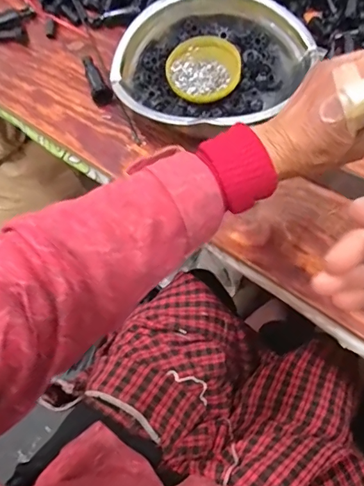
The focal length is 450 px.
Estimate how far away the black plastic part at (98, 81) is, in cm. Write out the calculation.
Endpoints: (89, 55), (105, 105)
Real span ~ 6.2 cm
Apparent span = sqrt((105 - 89)**2 + (105 - 55)**2) = 52 px
Depth = focal length * real span / apparent span = 450 * 6.2 / 52 = 53.7 cm
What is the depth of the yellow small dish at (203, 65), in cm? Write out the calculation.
Endpoints: (165, 69), (241, 69)
Real span ~ 8.9 cm
Apparent span = 241 - 165 = 76 px
Depth = focal length * real span / apparent span = 450 * 8.9 / 76 = 52.7 cm
